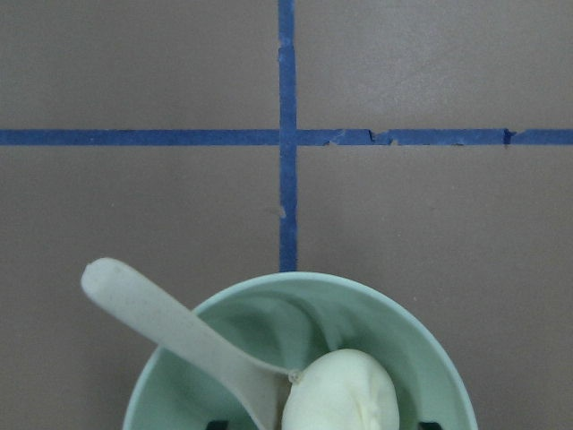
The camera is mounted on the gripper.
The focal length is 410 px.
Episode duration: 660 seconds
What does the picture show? A pale green bowl holding a white spoon-like utensil and a rounded white object sits on a grey-brown surface marked with crossing lines of blue tape.
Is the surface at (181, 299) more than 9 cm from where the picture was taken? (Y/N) Y
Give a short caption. Pale green bowl beside blue tape lines
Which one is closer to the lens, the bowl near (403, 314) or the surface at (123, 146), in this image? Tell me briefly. The bowl near (403, 314) is closest.
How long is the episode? 660 seconds
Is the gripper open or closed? It looks open.
